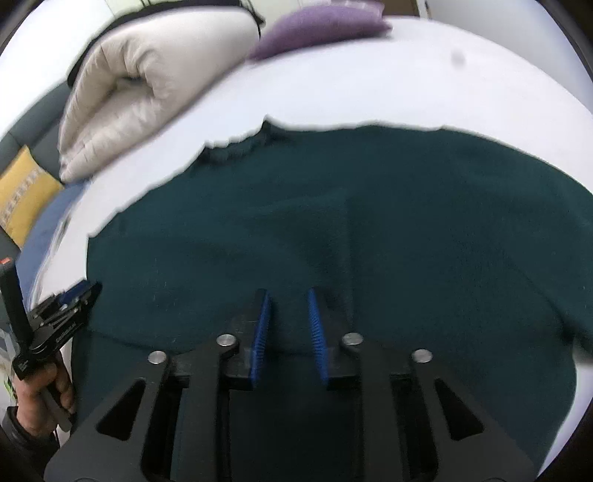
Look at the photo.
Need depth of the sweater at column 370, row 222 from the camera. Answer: 13.6 centimeters
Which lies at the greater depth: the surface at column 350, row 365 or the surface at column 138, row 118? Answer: The surface at column 138, row 118
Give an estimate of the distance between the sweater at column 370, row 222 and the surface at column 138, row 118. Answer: 58.6 centimeters
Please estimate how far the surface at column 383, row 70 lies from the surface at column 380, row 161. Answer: 25.4 centimeters
